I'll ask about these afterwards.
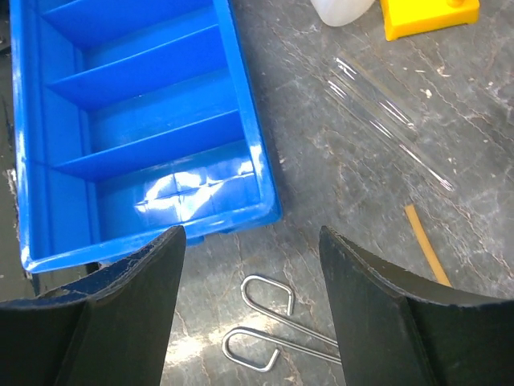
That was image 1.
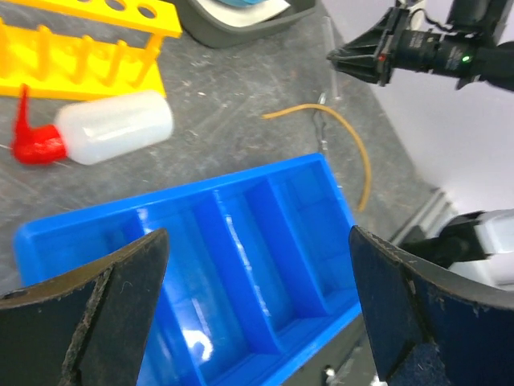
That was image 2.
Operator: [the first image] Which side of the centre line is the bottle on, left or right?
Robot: right
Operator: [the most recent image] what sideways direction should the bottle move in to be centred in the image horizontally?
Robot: right
